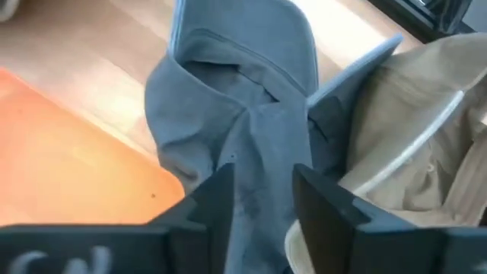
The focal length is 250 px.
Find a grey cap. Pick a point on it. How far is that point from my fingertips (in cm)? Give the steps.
Where the fingertips would meet: pixel (266, 178), depth ≈ 10.9 cm
Grey cap: pixel (243, 114), depth ≈ 17.9 cm
Forward = object depth - fingertip depth = 17.9 - 10.9 = 7.0 cm
Right of the fingertips ≈ -0.9 cm
Down from the fingertips ≈ -3.4 cm
Total distance = sqrt(forward^2 + right^2 + down^2) = sqrt(7.0^2 + (-0.9)^2 + (-3.4)^2) = 7.8 cm
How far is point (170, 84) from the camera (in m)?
0.158
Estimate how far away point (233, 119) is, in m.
0.178
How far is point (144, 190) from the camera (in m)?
0.218
